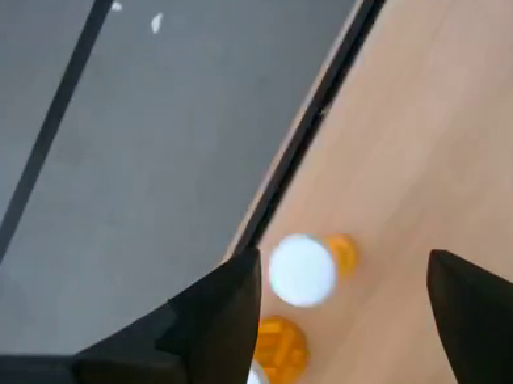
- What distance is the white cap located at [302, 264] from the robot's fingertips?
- 0.049 m
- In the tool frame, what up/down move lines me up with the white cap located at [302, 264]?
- down by 0.020 m
